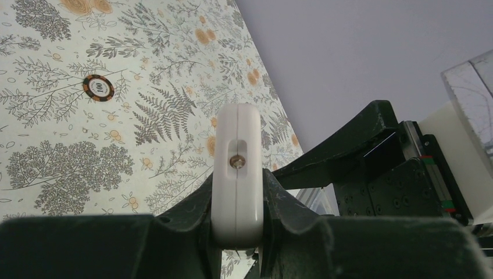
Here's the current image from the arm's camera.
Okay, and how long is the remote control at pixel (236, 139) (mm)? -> 50 millimetres
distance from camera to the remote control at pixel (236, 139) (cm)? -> 8.8 centimetres
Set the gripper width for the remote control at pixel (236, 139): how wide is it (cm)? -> 1.6 centimetres
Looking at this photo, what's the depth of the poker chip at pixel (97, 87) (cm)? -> 34.2 centimetres
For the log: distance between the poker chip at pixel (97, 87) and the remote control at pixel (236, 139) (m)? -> 0.334 metres
